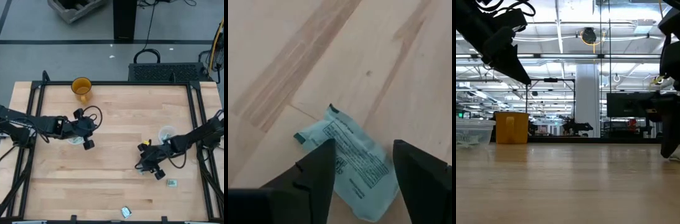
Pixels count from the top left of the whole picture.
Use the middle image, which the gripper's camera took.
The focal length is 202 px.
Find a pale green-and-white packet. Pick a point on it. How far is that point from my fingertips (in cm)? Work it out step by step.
Where the fingertips would meet: pixel (363, 147), depth ≈ 10.9 cm
Pale green-and-white packet: pixel (352, 163), depth ≈ 10.4 cm
Forward = object depth − fingertip depth = 10.4 − 10.9 = -0.5 cm
Right of the fingertips ≈ -0.6 cm
Down from the fingertips ≈ 0.8 cm
Total distance = √(forward² + right² + down²) = √((-0.5)² + (-0.6)² + 0.8²) = 1.1 cm
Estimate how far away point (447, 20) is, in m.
0.140
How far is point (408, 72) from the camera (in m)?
0.126
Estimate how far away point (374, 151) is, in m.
0.107
